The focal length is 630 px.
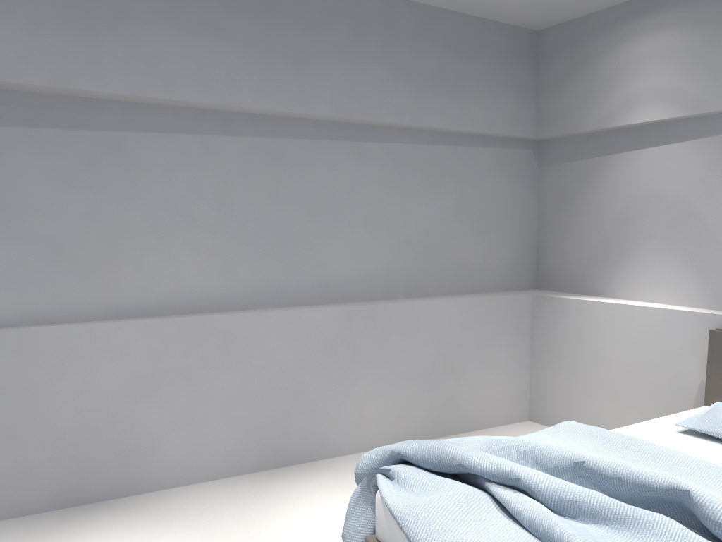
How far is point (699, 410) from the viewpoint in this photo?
3232mm

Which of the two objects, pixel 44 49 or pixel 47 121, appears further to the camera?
pixel 47 121

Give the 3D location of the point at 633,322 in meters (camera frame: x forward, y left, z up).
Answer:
(3.77, -1.64, -0.31)

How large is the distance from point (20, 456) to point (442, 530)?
7.02ft

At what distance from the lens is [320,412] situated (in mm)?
3660

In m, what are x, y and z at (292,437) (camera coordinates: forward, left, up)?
(3.59, 0.39, -0.96)

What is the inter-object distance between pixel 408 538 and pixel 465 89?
3025 mm

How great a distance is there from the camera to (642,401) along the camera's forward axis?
374 cm

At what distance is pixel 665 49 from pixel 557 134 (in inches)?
34.3

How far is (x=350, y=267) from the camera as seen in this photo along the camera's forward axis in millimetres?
3864

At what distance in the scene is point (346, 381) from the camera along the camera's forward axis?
373 cm

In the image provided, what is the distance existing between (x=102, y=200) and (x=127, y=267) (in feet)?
1.16

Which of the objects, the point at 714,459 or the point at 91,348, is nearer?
the point at 714,459

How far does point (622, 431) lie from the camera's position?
290 centimetres

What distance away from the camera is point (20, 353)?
292cm

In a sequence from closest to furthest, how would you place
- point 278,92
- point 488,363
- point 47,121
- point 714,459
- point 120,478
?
point 714,459, point 47,121, point 120,478, point 278,92, point 488,363

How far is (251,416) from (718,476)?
225 centimetres

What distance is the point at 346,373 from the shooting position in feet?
12.2

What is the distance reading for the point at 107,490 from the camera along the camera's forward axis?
10.3ft

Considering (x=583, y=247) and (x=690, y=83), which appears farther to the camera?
(x=583, y=247)

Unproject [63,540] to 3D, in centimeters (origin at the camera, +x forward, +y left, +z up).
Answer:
(275, 131, -118)

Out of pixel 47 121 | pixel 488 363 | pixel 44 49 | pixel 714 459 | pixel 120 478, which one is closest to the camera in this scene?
pixel 714 459

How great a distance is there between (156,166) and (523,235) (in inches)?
104
